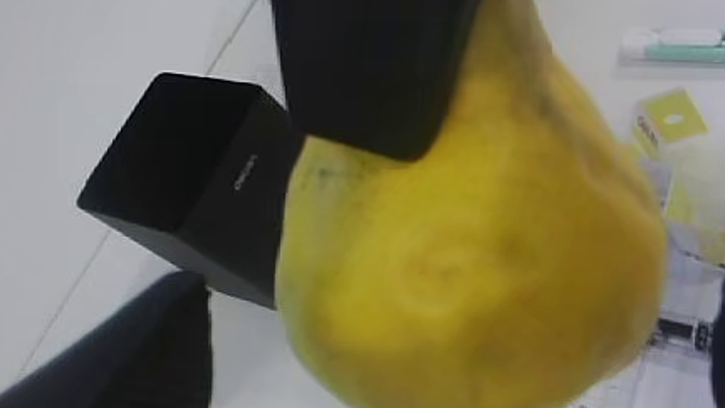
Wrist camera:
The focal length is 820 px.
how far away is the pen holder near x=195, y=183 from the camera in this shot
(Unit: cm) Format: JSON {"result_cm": 35.1}
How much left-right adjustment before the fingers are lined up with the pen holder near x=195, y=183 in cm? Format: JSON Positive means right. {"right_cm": -11.0}
